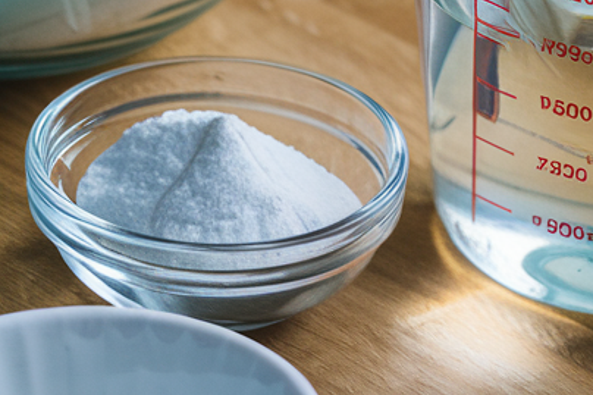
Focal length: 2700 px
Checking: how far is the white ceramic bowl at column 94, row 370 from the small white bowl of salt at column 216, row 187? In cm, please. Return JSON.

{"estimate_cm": 6.8}

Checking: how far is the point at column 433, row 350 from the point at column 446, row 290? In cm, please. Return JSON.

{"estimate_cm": 2.6}

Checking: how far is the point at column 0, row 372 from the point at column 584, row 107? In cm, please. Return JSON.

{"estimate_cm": 16.9}

